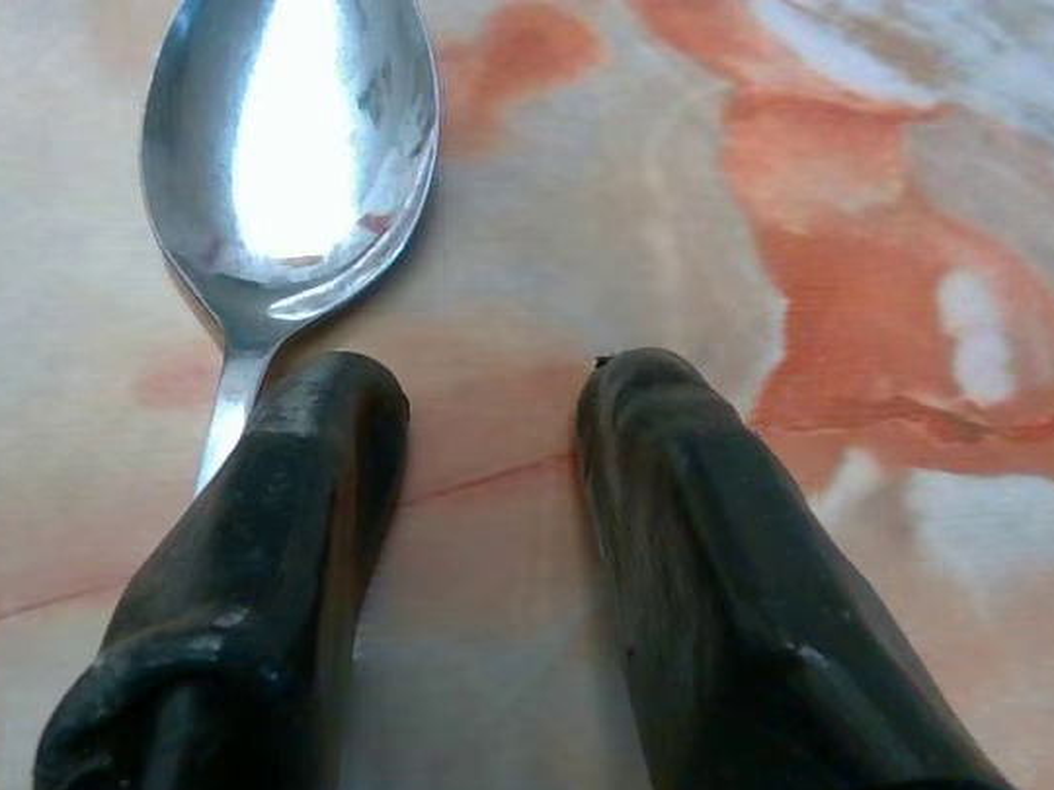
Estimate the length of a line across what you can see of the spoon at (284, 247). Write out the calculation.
Physical size ≈ 3.6 cm
Opposite edges: (161, 247), (405, 247)
Apparent size = 405 − 161 = 244 px
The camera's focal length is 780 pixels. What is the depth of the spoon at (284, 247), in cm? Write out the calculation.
Distance = focal length × physical size / apparent size = 780 × 3.6 / 244 = 11.5 cm
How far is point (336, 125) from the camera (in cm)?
12.1
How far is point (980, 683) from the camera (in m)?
0.10
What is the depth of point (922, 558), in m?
0.11
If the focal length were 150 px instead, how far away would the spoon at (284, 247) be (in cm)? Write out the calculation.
Distance = focal length × physical size / apparent size = 150 × 3.6 / 244 = 2.2 cm
